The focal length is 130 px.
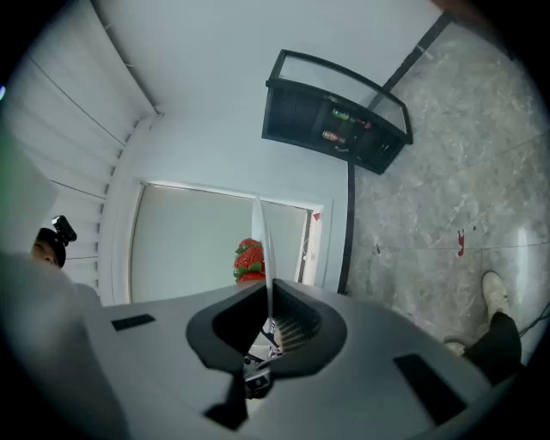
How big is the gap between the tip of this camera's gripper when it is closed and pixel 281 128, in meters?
1.030

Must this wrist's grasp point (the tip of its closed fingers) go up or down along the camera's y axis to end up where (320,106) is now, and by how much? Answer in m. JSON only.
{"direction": "up", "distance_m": 0.850}

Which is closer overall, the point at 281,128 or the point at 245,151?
the point at 281,128

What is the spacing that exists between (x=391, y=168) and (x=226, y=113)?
178.0 cm

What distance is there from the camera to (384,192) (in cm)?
87.8

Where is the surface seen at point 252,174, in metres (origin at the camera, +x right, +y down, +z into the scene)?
(-0.224, -0.419, 1.194)

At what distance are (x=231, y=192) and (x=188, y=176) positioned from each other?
0.473 meters

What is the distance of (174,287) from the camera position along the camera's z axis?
1.051m

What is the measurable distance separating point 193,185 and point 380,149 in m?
1.676

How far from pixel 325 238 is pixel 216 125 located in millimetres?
1682

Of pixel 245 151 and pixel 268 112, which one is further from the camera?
pixel 245 151

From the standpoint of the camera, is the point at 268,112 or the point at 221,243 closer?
the point at 268,112

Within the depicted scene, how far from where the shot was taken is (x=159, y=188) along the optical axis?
1123 mm

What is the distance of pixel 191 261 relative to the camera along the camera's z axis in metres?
1.117

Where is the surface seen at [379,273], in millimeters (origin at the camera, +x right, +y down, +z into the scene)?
(792, 422, 788)

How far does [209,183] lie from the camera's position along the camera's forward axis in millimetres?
1134

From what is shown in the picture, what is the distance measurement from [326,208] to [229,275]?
3.823 ft

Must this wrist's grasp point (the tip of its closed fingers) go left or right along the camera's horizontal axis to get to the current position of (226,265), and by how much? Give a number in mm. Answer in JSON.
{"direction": "left", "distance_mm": 470}

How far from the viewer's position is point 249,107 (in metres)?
1.242

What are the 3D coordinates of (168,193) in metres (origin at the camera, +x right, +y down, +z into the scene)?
(-1.145, -0.264, 1.134)

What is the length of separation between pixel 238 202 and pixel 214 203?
0.800ft

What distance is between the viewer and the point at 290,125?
84.6 centimetres

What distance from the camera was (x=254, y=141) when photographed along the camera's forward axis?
124.6cm

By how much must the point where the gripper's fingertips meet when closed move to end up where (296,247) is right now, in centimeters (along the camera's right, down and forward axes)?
(23.0, 25.5, 121.7)

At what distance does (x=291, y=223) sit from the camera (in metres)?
1.344
